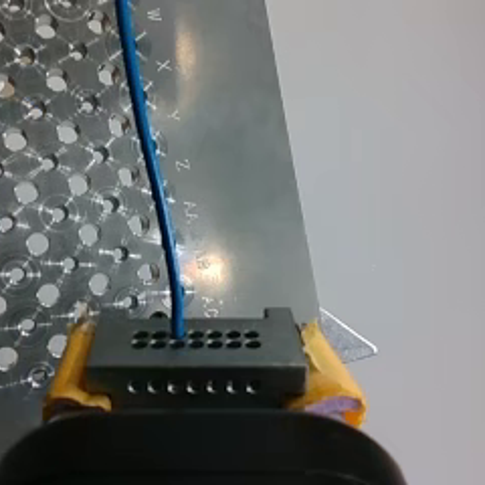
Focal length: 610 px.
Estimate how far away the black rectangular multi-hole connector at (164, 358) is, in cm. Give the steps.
Physical size: about 4.0 cm
Edges: (89, 358), (304, 358)
Size in the image = 304 - 89 = 215 px
Distance = focal length * physical size / size in the image = 610 * 4.0 / 215 = 11.3 cm
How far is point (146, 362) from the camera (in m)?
0.111
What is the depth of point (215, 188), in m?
0.252
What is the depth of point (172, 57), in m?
0.247
